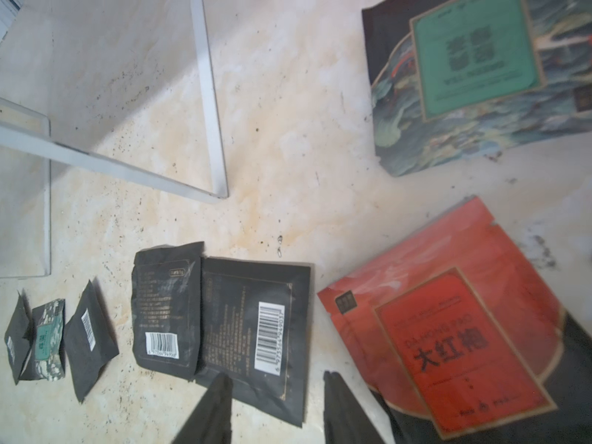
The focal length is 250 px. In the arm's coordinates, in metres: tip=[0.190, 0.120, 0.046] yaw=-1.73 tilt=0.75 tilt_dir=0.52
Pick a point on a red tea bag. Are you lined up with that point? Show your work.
Red tea bag: pixel (447, 326)
Where the gripper would land if lowered vertically: (316, 350)
Gap right in the image ≈ 0.056 m
Gap up in the image ≈ 0.018 m
Image right, in the arm's axes = (cos(yaw), sin(yaw)) = (cos(-1.73), sin(-1.73)) = (-0.159, -0.987)
Image up, in the arm's axes = (-sin(yaw), cos(yaw)) = (0.987, -0.159)
Move = gap right · image right + gap up · image up = 0.056 · (-0.159, -0.987) + 0.018 · (0.987, -0.159) = (0.009, -0.058) m
Target = tip + move = (0.190, 0.120) + (0.009, -0.058) = (0.199, 0.062) m
Length of the move = √(0.009² + (-0.058)²) = 0.059 m
Lined up (within 0.02 m)? 0.059 ≥ 0.02, so no
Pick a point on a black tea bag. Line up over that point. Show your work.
Black tea bag: pixel (255, 326)
Where the gripper would land if lowered vertically: (316, 350)
Gap right in the image ≈ -0.036 m
Gap up in the image ≈ 0.006 m
Image right, in the arm's axes = (cos(yaw), sin(yaw)) = (cos(-1.73), sin(-1.73)) = (-0.159, -0.987)
Image up, in the arm's axes = (-sin(yaw), cos(yaw)) = (0.987, -0.159)
Move = gap right · image right + gap up · image up = -0.036 · (-0.159, -0.987) + 0.006 · (0.987, -0.159) = (0.012, 0.035) m
Target = tip + move = (0.190, 0.120) + (0.012, 0.035) = (0.202, 0.155) m
Length of the move = √(0.012² + 0.035²) = 0.037 m
Already lined up (within 0.02 m)? 0.037 ≥ 0.02, so no
